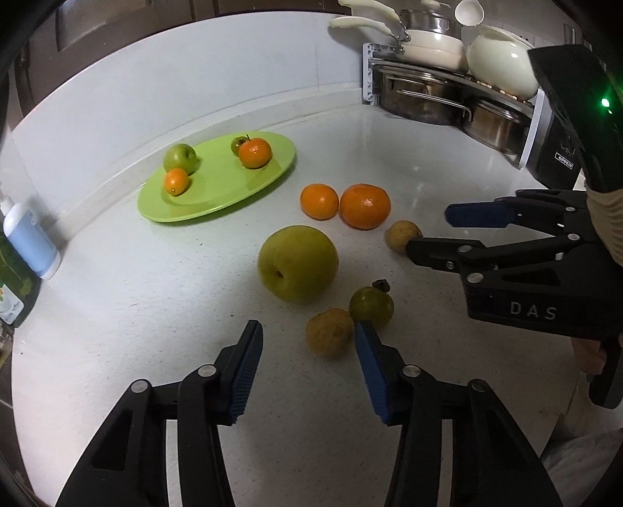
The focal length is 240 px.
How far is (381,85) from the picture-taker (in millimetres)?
422

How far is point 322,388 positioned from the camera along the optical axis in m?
0.126

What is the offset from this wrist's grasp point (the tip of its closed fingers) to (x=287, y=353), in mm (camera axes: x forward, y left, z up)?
(12, 13, -21)

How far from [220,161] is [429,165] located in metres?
0.300

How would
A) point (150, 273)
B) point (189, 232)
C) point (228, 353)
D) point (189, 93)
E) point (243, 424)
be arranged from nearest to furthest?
point (228, 353)
point (243, 424)
point (150, 273)
point (189, 232)
point (189, 93)

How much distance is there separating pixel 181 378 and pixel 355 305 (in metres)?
0.125

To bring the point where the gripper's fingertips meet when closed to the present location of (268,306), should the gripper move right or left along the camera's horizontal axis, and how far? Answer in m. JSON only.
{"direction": "left", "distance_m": 0.027}

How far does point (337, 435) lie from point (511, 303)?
10.9 centimetres

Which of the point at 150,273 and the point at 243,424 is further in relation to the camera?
the point at 150,273

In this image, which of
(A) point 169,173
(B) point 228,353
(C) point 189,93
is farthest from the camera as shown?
(C) point 189,93

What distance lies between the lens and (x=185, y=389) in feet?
0.201

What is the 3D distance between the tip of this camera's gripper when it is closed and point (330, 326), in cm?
1.4

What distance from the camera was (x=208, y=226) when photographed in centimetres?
22.7

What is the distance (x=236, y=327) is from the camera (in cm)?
15.6

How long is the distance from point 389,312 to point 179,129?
41.9cm

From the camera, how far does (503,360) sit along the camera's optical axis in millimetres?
116

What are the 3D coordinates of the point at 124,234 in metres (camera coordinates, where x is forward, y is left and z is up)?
(0.241, 0.237, 0.039)

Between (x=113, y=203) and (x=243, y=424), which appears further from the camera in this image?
(x=113, y=203)

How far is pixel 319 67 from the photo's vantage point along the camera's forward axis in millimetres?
388

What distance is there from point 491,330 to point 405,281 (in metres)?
0.080

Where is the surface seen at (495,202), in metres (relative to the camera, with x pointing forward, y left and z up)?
(0.126, -0.131, 0.043)

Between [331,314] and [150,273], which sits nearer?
[331,314]

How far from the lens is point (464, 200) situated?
228 millimetres

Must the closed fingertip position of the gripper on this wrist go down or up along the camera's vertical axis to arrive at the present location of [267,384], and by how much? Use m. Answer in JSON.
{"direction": "down", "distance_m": 0.037}

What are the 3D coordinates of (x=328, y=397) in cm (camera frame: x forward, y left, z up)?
(12.2, -1.2, -7.6)

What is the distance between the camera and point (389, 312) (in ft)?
0.439

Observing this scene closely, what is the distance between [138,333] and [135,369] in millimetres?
32
